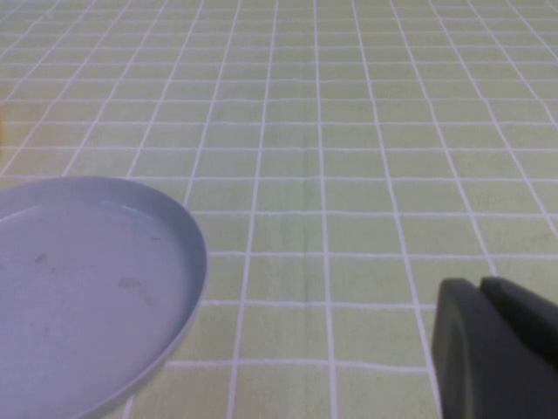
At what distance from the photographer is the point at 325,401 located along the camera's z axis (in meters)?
0.253

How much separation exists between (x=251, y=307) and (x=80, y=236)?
128 millimetres

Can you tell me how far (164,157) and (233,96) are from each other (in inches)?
4.72

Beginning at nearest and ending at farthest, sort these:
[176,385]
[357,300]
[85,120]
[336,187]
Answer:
[176,385], [357,300], [336,187], [85,120]

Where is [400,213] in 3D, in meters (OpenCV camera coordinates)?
(0.085, -0.005, 0.364)

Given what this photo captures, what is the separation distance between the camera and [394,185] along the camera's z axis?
39.0 cm

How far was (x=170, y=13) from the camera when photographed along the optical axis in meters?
0.698

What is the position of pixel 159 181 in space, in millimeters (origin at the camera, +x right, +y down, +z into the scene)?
(-89, -30, 400)

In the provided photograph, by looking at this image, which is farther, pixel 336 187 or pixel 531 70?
pixel 531 70

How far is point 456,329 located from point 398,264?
23.4cm

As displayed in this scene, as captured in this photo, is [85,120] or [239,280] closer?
[239,280]

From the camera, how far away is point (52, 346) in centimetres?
28.0

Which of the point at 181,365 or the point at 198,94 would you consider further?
the point at 198,94

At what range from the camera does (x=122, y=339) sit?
0.283 meters

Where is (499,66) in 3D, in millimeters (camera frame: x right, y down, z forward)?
(229, -159, 552)

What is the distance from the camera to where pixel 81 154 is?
1.409 feet

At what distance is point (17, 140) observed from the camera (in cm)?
44.7

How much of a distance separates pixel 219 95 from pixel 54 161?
168 millimetres

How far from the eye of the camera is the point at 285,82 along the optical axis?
1.750 ft

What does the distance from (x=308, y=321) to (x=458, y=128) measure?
0.824 feet

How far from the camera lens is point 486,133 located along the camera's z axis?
446 mm

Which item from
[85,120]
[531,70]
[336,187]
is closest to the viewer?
[336,187]

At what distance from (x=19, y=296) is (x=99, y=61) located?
1.147 feet
